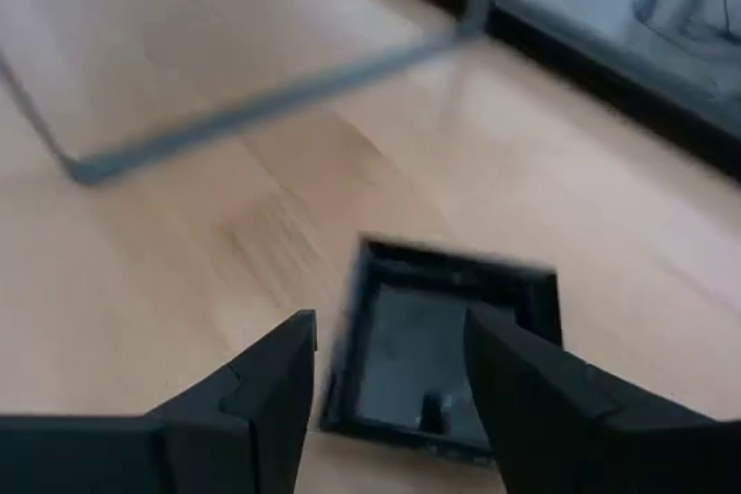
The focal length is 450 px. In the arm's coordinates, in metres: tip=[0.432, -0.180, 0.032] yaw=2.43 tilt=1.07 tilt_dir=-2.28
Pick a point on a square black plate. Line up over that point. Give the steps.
Square black plate: pixel (398, 351)
Spot straight below the gripper: (379, 383)
Error right in the image ~ 0.006 m
Error up in the image ~ 0.011 m
Image right, in the arm's axes = (cos(yaw), sin(yaw)) = (cos(2.43), sin(2.43)) = (-0.757, 0.653)
Image up, in the arm's axes = (-sin(yaw), cos(yaw)) = (-0.653, -0.757)
Move = error right * image right + error up * image up = 0.006 * (-0.757, 0.653) + 0.011 * (-0.653, -0.757) = (-0.012, -0.004) m
Goal = tip + move = (0.432, -0.180) + (-0.012, -0.004) = (0.420, -0.184) m
Length of the move = sqrt((-0.012)**2 + (-0.004)**2) = 0.013 m
Already lined up (within 0.02 m)? 0.013 < 0.02, so yes
